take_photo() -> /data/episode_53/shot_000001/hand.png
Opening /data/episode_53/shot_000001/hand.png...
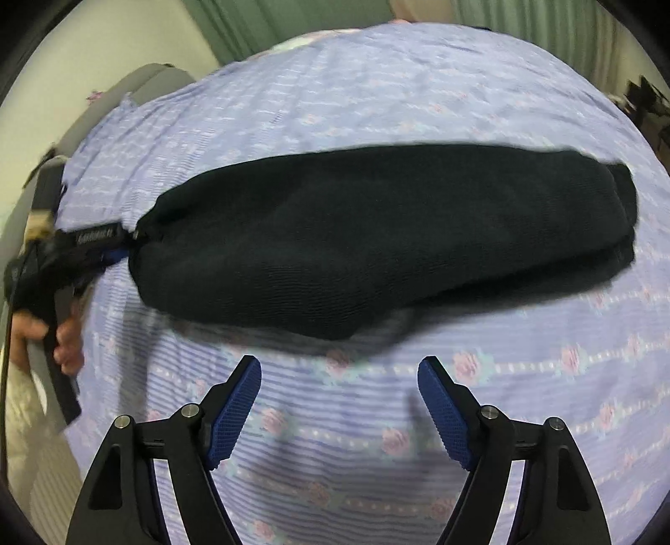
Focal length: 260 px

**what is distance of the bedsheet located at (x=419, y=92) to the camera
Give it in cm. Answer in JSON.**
{"answer_cm": 26.5}

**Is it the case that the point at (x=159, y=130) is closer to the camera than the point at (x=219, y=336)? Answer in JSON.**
{"answer": false}

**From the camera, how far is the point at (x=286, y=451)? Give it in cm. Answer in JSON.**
{"answer_cm": 14.2}

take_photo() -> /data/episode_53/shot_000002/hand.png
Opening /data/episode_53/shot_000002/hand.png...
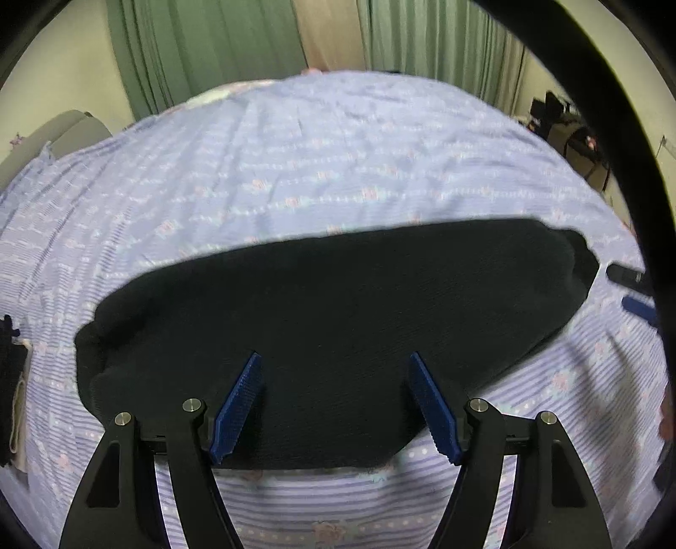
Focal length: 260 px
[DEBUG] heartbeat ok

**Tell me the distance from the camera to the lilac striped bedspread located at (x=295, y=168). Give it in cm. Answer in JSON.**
{"answer_cm": 31.5}

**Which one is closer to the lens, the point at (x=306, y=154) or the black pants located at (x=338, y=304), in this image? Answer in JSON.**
{"answer": "black pants located at (x=338, y=304)"}

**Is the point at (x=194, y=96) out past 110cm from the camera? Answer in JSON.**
{"answer": true}

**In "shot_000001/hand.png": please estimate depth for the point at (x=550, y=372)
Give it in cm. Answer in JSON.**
{"answer_cm": 11.8}

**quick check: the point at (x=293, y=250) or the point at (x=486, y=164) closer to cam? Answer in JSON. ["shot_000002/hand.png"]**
{"answer": "point at (x=293, y=250)"}

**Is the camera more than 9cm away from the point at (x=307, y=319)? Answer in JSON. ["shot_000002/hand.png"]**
{"answer": true}

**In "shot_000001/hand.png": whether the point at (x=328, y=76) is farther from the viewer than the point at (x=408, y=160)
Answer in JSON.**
{"answer": true}

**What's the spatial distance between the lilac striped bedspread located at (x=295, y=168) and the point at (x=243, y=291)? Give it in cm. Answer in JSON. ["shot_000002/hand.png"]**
{"answer_cm": 21.2}

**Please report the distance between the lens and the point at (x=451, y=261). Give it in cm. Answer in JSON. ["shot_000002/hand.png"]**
{"answer_cm": 18.1}

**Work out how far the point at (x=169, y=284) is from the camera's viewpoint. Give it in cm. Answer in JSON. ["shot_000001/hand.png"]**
{"answer_cm": 15.8}

